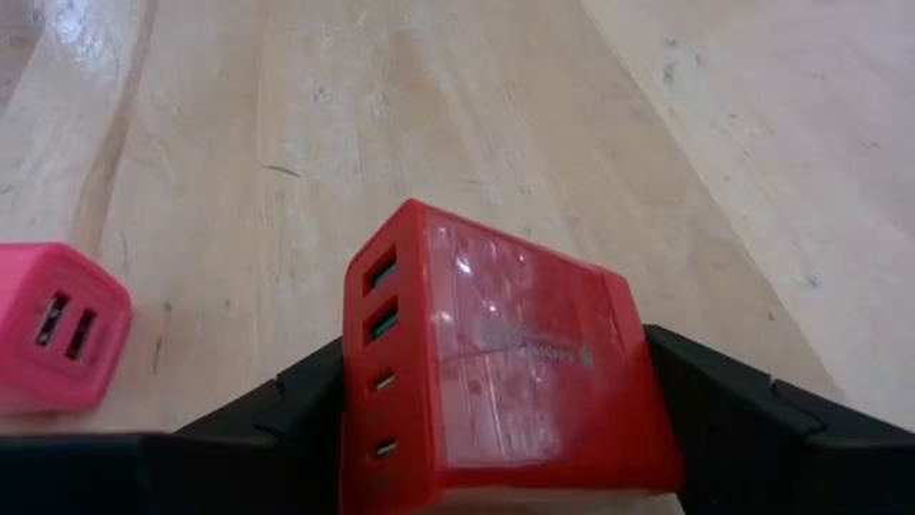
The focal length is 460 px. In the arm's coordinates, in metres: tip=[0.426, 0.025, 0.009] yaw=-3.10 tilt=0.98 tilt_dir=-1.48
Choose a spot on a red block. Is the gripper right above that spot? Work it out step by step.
Red block: at (501, 359)
Where the gripper would land: (504, 339)
Error right in the picture ≈ -0.002 m
Error up in the picture ≈ -0.019 m
Picture right, in the arm's axes = (cos(yaw), sin(yaw)) = (cos(-3.10), sin(-3.10)) = (-0.999, -0.042)
Picture up, in the arm's axes = (-sin(yaw), cos(yaw)) = (0.042, -0.999)
Move = error right × picture right + error up × picture up = -0.002 × (-0.999, -0.042) + (-0.019) × (0.042, -0.999) = (0.001, 0.019) m
Target = tip + move = (0.426, 0.025) + (0.001, 0.019) = (0.427, 0.044) m
Length of the move = √(0.001² + 0.019²) = 0.019 m
Lined up (within 0.02 m)? 0.019 < 0.02, so yes
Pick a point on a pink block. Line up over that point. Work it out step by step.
Pink block: at (50, 336)
Where the gripper would land: (504, 339)
Error right in the picture ≈ -0.096 m
Error up in the picture ≈ -0.005 m
Picture right, in the arm's axes = (cos(yaw), sin(yaw)) = (cos(-3.10), sin(-3.10)) = (-0.999, -0.042)
Picture up, in the arm's axes = (-sin(yaw), cos(yaw)) = (0.042, -0.999)
Move = error right × picture right + error up × picture up = -0.096 × (-0.999, -0.042) + (-0.005) × (0.042, -0.999) = (0.096, 0.009) m
Target = tip + move = (0.426, 0.025) + (0.096, 0.009) = (0.522, 0.034) m
Length of the move = √(0.096² + 0.009²) = 0.096 m
Already lined up (within 0.02 m)? 0.096 ≥ 0.02, so no
